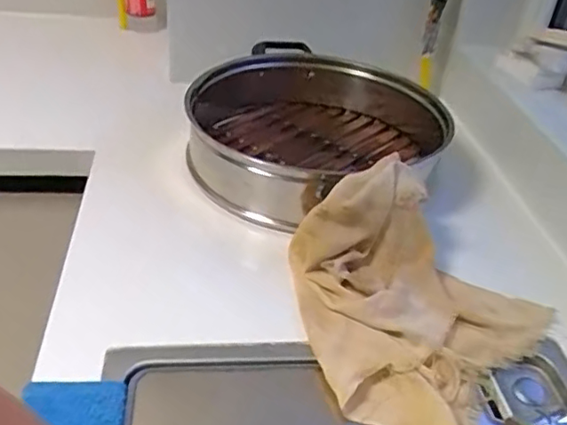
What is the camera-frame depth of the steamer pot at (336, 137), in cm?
88.3
